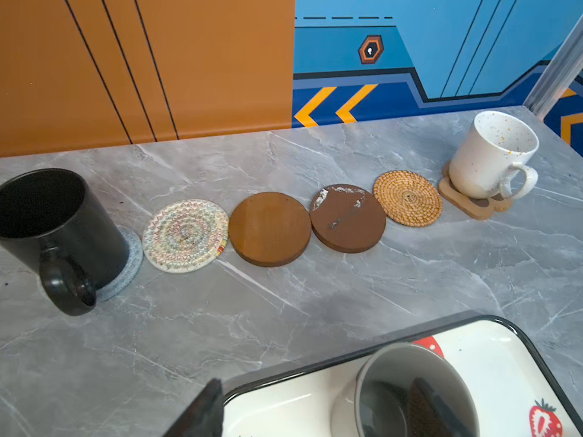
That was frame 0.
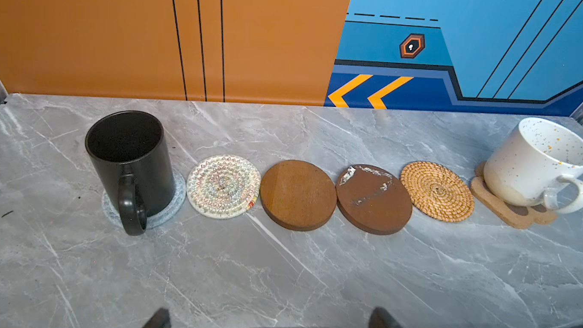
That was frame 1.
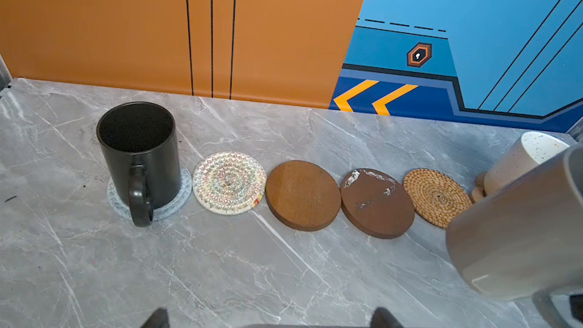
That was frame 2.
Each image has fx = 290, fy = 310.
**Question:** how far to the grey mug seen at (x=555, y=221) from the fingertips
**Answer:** About 19.9cm

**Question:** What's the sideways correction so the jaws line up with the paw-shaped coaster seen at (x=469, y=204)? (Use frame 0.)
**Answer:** Right 24.2cm

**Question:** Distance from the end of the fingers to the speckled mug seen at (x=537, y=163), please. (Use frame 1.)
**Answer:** About 44.8cm

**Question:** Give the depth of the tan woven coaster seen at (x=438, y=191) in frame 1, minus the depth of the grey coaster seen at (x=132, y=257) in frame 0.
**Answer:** 9.1cm

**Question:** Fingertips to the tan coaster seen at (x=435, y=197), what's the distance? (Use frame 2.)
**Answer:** About 43.5cm

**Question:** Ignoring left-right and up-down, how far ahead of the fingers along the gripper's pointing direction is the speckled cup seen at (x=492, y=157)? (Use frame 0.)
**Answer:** About 32.9cm

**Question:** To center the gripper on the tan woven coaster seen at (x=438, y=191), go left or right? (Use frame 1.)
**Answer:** Right

